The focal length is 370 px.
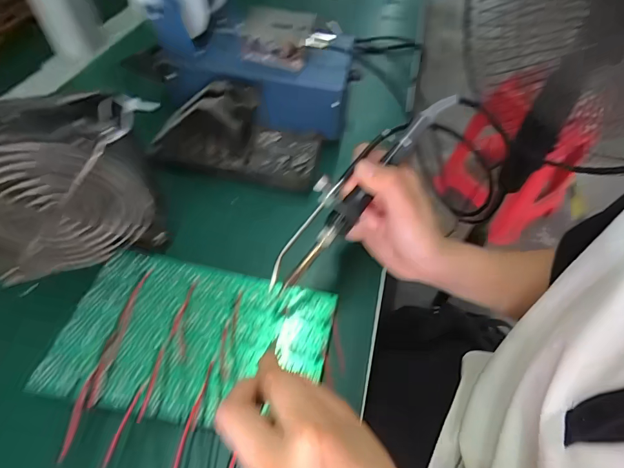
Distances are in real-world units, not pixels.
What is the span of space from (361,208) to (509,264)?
0.16 m

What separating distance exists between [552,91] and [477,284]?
0.34 metres

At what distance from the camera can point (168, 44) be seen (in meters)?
0.36

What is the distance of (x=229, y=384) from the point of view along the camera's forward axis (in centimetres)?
24.5

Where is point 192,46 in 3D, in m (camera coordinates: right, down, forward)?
(-0.115, -0.183, 0.375)

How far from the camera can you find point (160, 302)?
10.93 inches

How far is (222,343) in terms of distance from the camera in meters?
0.26

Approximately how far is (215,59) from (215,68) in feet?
0.03

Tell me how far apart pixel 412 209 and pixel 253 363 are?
0.15 m

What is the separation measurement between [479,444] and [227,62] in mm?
417

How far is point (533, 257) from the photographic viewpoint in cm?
33.8

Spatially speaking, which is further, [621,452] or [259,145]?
[259,145]

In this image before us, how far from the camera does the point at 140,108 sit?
10.09 inches

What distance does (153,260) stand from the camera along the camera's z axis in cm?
29.6

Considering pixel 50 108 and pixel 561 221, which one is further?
pixel 561 221

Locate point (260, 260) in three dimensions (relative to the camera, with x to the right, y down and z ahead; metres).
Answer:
(-0.060, 0.032, 0.450)

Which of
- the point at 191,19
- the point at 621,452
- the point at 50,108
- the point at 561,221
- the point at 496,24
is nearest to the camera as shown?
the point at 621,452

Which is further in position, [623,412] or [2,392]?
[2,392]

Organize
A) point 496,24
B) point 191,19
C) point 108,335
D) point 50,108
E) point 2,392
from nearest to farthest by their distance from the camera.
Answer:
point 50,108 → point 108,335 → point 2,392 → point 191,19 → point 496,24

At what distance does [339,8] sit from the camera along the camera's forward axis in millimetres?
815

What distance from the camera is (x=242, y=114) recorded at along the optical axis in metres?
0.34

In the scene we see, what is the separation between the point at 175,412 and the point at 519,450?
0.23 metres

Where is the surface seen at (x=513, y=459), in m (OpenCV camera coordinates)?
(0.144, 0.161, 0.249)
